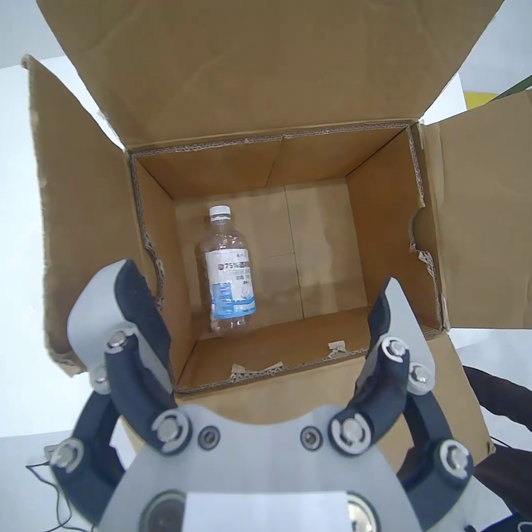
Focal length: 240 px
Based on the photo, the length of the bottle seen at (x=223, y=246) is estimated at 176mm.
